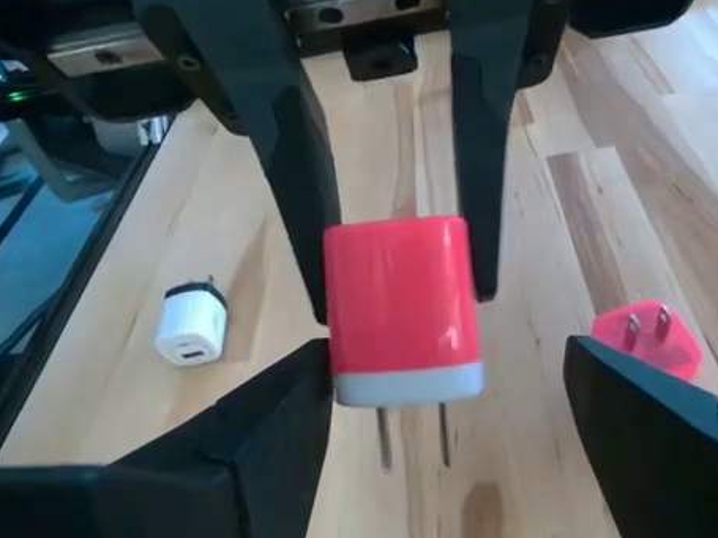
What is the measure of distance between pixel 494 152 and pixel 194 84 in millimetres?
78

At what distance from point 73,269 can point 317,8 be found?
0.322m

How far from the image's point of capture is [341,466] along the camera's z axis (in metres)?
0.229

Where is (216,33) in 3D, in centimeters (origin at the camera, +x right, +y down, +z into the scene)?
(-3.0, -5.0, 11.2)

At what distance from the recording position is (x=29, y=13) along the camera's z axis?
0.125m

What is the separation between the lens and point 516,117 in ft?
1.202

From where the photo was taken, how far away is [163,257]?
1.190 feet

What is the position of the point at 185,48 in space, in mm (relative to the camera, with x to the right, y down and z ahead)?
(-39, -50, 119)

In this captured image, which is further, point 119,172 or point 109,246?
point 119,172

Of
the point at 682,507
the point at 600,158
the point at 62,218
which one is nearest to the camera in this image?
the point at 682,507

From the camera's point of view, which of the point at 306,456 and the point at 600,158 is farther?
the point at 600,158

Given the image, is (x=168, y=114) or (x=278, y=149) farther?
(x=168, y=114)

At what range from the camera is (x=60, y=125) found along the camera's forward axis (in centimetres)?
127.3

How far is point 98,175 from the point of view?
131.3cm

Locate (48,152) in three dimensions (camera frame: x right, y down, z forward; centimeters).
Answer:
(-75.0, -28.4, 131.5)

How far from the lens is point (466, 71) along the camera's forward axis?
0.107 metres

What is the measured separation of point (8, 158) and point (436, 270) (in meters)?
3.010

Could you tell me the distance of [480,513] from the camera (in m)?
0.199

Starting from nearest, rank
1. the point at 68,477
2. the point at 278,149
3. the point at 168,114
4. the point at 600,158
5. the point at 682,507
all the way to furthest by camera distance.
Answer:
the point at 68,477
the point at 682,507
the point at 278,149
the point at 168,114
the point at 600,158

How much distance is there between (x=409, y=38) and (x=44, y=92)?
593mm

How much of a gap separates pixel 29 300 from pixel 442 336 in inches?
78.29

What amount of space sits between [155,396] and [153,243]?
0.131m

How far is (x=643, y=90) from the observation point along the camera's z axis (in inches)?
13.74
